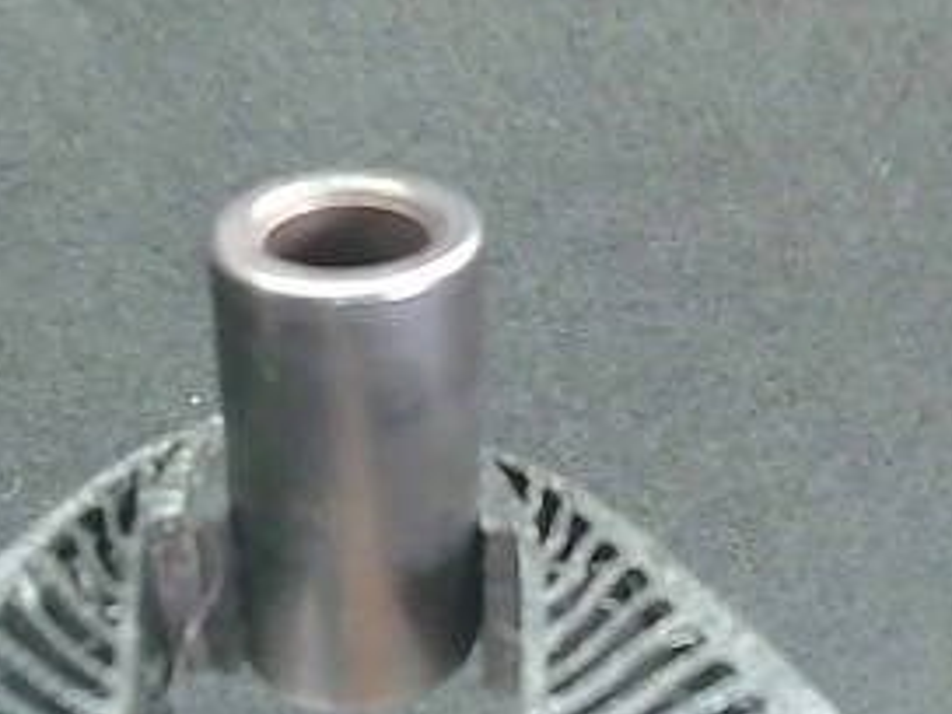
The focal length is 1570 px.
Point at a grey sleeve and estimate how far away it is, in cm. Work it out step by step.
Location: (344, 418)
Opposite edges: (348, 173), (348, 708)
Span in the image = 708 - 173 = 535 px
True span: about 4.2 cm
Distance from the camera = focal length * true span / span in the image = 1570 * 4.2 / 535 = 12.3 cm
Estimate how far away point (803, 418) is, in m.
0.279
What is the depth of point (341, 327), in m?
0.109
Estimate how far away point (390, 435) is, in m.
0.114
